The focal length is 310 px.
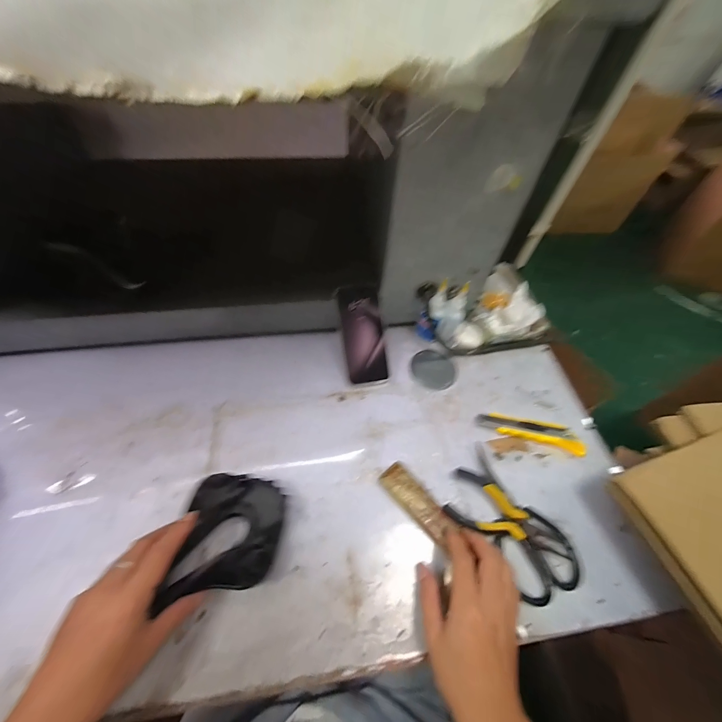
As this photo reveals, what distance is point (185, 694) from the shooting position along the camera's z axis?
31.0cm

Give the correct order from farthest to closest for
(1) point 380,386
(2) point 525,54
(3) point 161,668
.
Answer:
(1) point 380,386 > (3) point 161,668 > (2) point 525,54

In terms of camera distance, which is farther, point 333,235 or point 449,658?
point 333,235

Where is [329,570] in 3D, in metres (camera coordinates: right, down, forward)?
(-0.038, 0.256, 0.375)

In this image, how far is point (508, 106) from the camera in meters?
0.302

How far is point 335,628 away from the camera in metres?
0.347

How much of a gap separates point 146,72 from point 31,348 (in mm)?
524

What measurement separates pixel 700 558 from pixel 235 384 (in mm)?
954

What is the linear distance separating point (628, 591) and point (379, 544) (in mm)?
312

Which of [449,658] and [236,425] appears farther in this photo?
[236,425]

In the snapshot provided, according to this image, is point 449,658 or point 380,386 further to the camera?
point 380,386

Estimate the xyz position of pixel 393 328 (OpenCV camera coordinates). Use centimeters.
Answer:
(6.3, -6.3, 58.5)

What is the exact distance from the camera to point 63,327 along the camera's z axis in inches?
19.56

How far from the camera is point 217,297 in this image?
2.005 ft

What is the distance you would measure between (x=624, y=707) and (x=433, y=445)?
82.2 centimetres

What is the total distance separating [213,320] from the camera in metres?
0.497

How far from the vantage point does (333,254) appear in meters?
0.775

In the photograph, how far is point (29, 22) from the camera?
0.646 ft

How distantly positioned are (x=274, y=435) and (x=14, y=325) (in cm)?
43.4

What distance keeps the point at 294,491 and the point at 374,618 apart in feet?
0.559

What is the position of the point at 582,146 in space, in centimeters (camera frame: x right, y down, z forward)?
(34.7, -33.7, 48.1)

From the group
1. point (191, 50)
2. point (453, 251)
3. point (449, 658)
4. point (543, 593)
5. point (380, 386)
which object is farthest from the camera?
point (380, 386)

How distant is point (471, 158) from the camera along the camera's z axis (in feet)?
1.158
